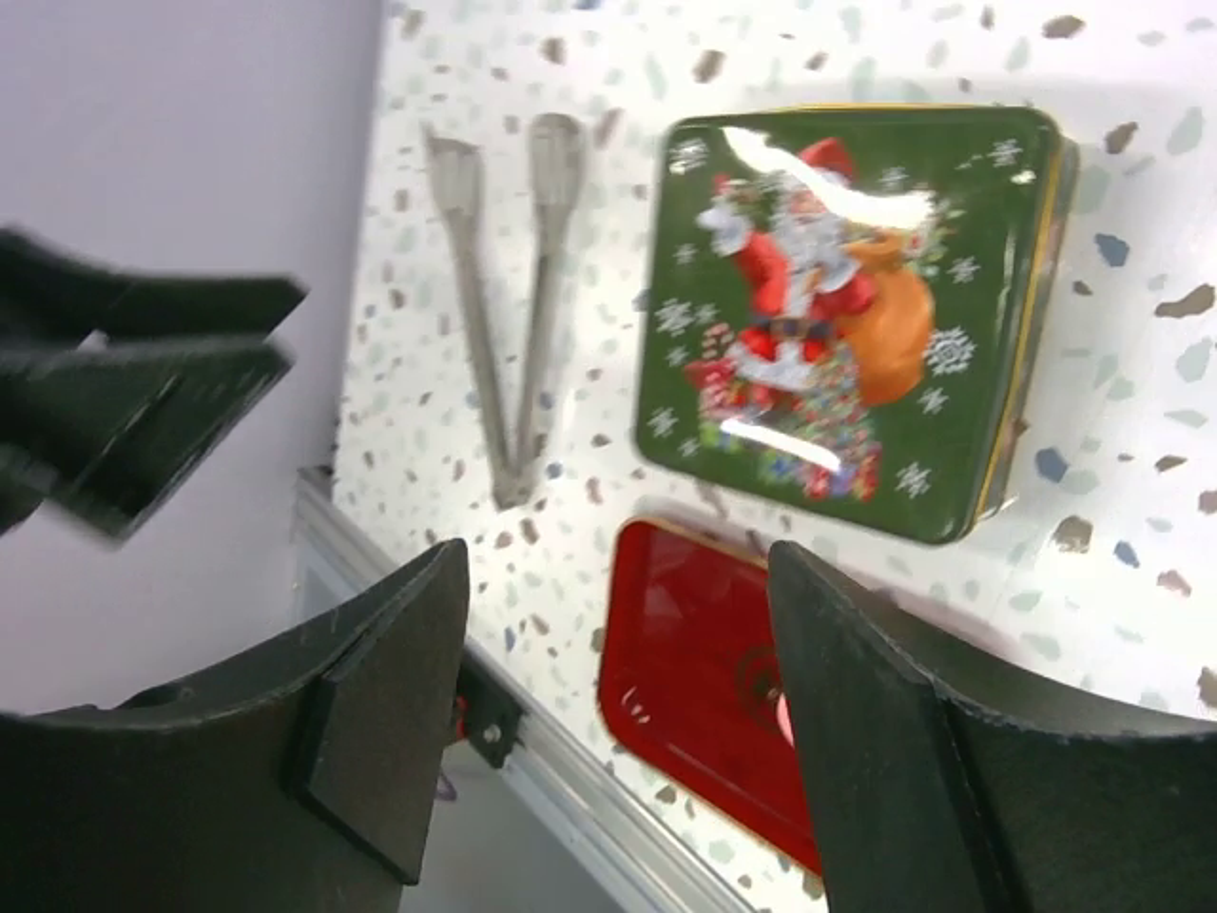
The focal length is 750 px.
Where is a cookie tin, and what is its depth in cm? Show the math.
Pixel: (856, 257)
Endpoints: (793, 505), (882, 108)
Size in pixels = sqrt((882 - 793)^2 + (505 - 108)^2) = 407 px
Real size ≈ 16.7 cm
Distance = focal length * real size / size in pixels = 750 * 16.7 / 407 = 30.8 cm
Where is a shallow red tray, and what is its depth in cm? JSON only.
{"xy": [691, 685], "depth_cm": 48.0}
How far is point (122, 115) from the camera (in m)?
0.552
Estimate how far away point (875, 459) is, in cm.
31.2
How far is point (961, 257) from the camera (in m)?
0.280
